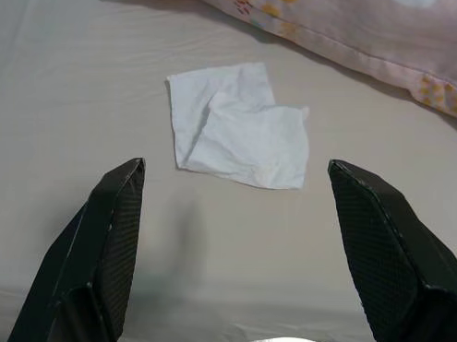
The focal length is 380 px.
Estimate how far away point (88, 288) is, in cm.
6.6
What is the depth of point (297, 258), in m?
0.286
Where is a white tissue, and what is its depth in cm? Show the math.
Position in the image: (236, 135)
Edge pixels: (175, 133), (303, 123)
Size in the image = √((303 − 175)² + (133 − 123)²) = 128 px
Physical size ≈ 11.4 cm
Depth = focal length × physical size / size in the image = 380 × 11.4 / 128 = 33.8 cm
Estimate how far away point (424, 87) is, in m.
0.314
